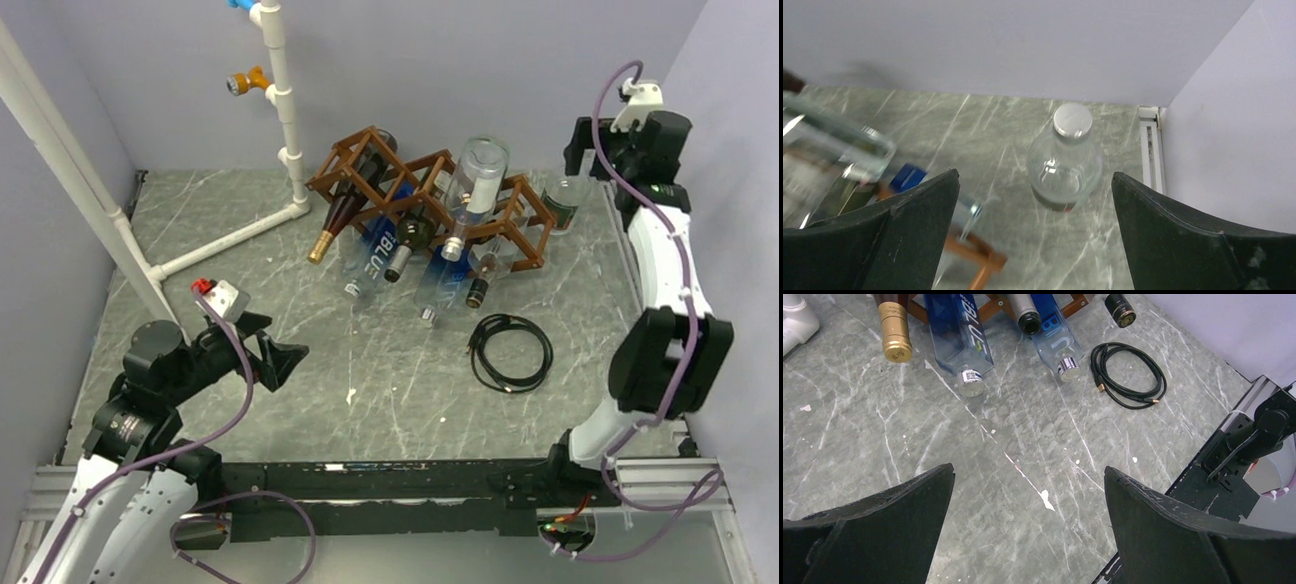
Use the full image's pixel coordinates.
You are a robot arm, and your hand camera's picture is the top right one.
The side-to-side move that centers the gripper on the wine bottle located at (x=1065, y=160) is 2.8 cm right.
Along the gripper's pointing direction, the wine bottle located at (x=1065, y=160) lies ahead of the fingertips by 8.5 cm.
